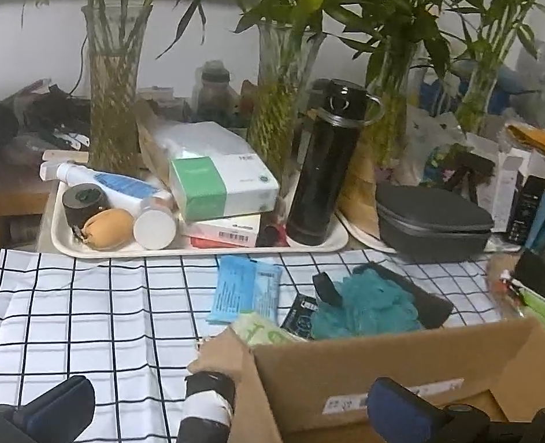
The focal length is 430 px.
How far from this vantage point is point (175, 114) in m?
0.957

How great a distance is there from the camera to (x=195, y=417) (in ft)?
1.051

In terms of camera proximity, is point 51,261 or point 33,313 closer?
point 33,313

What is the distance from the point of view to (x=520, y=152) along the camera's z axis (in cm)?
78.5

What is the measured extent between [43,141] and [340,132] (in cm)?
57.3

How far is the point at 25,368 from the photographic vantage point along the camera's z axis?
349 millimetres

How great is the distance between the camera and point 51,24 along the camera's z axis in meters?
0.923

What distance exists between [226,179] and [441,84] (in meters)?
0.960

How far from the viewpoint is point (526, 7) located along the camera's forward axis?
2.267ft

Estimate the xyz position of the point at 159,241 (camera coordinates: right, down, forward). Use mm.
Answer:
(-142, 24, 526)

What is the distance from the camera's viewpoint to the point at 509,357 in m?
0.320

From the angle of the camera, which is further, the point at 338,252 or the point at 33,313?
the point at 338,252

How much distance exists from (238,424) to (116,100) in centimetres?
51.6

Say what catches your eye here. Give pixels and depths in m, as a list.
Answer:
- black flask [325,163]: 0.580 m

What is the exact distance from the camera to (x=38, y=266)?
1.534ft

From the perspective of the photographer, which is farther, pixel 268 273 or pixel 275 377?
pixel 268 273

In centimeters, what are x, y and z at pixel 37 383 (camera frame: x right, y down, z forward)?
(-22.1, 14.8, 33.8)

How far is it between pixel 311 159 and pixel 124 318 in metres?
0.323
